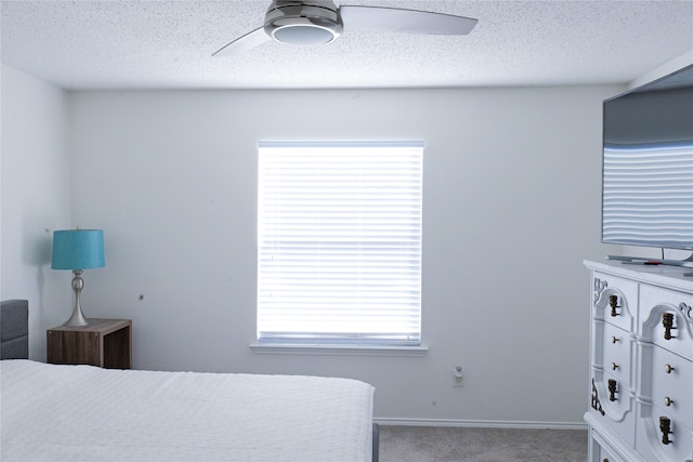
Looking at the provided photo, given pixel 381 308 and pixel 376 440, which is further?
pixel 381 308

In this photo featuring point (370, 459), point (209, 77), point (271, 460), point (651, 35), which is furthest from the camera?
point (209, 77)

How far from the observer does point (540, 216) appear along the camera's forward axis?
375 centimetres

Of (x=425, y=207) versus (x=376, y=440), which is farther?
(x=425, y=207)

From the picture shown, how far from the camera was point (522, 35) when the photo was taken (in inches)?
106

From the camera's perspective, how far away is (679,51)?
296 centimetres

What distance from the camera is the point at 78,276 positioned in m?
3.67

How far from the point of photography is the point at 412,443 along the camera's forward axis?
3529mm

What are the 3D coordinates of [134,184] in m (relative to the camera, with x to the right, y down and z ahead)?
(-1.60, -0.35, 3.93)

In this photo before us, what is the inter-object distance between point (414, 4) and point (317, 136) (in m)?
1.62

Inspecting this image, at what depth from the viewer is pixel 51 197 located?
147 inches

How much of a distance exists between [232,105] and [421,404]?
262 cm

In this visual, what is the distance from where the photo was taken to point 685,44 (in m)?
2.85

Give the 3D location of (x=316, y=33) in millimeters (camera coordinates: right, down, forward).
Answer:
(-103, -688, 1808)

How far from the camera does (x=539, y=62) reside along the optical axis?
10.4 feet

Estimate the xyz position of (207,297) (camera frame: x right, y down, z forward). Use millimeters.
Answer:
(-1050, 498, 3928)

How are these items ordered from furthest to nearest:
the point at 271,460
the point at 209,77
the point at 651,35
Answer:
1. the point at 209,77
2. the point at 651,35
3. the point at 271,460

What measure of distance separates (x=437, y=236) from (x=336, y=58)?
1461 millimetres

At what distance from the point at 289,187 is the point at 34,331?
80.0 inches

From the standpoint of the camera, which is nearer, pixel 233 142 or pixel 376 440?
pixel 376 440

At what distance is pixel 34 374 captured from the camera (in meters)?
2.66

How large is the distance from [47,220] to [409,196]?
8.53 feet

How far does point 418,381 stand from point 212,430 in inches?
80.4
